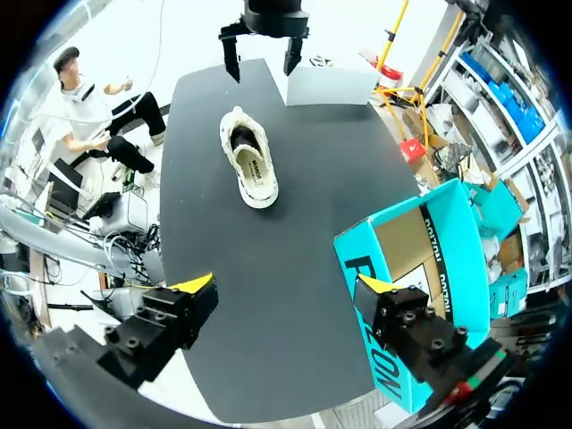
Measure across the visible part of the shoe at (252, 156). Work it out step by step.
Real size ≈ 8.1 cm
Opposite edges: (230, 165), (269, 150)
Size in the image = √((269 - 230)² + (165 - 150)²) = 42 px
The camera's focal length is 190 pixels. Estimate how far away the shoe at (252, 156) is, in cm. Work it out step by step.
Depth = focal length · real size / size in the image = 190 · 8.1 / 42 = 36.6 cm
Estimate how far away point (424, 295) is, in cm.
6.1
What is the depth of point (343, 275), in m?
0.356
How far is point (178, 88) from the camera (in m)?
0.519
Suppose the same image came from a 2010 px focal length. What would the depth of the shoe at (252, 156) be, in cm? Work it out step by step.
Depth = focal length · real size / size in the image = 2010 · 8.1 / 42 = 387.6 cm
